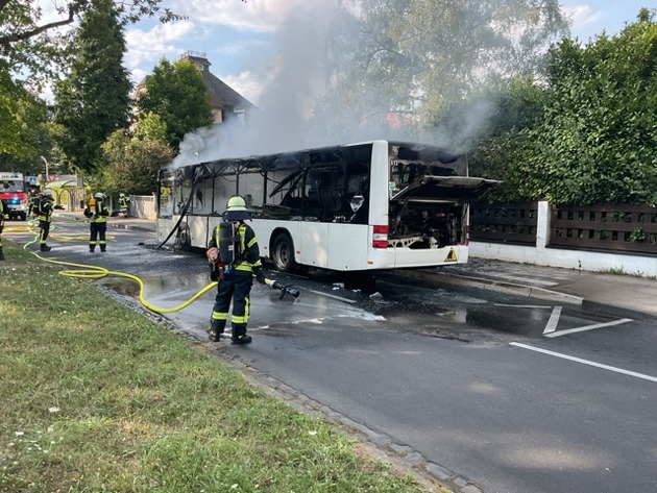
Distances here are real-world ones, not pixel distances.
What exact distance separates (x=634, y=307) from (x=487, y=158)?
600cm

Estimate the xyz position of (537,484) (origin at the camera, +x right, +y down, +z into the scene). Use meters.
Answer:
(1.20, 1.36, 3.05)

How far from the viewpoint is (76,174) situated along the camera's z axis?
150 ft

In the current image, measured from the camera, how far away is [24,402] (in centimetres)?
371

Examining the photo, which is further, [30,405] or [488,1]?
[488,1]

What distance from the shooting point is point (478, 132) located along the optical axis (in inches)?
548

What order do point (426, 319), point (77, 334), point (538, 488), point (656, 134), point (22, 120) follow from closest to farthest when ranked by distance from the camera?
point (538, 488) < point (77, 334) < point (426, 319) < point (656, 134) < point (22, 120)

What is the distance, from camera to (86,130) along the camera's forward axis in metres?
38.9

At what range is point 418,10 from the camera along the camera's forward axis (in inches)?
787

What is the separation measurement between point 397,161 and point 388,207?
0.83m

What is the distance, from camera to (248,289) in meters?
5.91

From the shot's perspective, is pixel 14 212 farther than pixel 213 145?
Yes

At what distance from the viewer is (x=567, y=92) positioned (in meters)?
12.2

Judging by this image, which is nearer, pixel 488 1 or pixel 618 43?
pixel 618 43

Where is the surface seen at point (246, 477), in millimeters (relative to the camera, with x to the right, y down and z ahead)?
(-427, 1209, 2787)

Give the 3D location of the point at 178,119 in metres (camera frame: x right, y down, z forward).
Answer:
(-11.62, -9.88, 41.44)

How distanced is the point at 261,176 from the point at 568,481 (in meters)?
9.50

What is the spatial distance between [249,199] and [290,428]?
9167mm

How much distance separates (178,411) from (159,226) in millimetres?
13307

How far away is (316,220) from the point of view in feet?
33.1

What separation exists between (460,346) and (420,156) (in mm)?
4227

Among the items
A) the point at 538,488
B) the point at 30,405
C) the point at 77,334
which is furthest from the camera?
the point at 77,334

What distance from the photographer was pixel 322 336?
6297mm
